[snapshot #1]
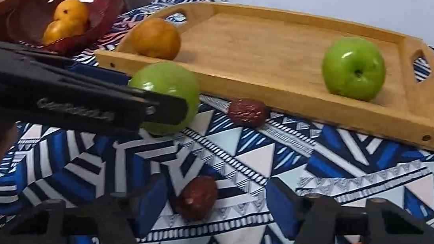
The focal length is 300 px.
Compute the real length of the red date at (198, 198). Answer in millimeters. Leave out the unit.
30
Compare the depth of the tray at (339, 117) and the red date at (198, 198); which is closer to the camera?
red date
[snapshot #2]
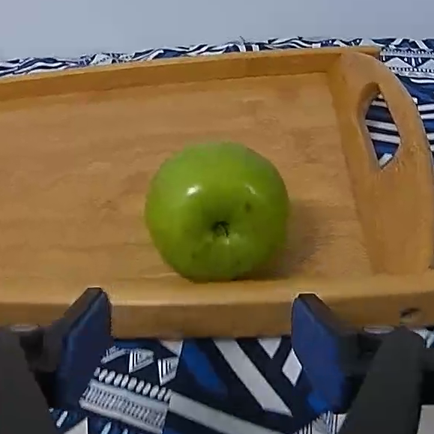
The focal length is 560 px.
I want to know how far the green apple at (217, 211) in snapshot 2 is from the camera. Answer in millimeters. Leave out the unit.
200
